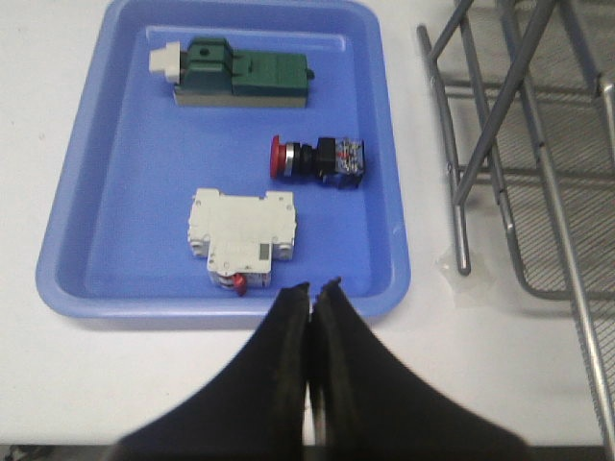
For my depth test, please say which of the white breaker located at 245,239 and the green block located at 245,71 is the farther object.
the green block
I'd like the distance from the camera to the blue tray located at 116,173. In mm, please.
approximately 380 millimeters
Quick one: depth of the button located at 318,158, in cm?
approximately 38.0 centimeters
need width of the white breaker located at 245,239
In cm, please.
approximately 7.5 centimeters
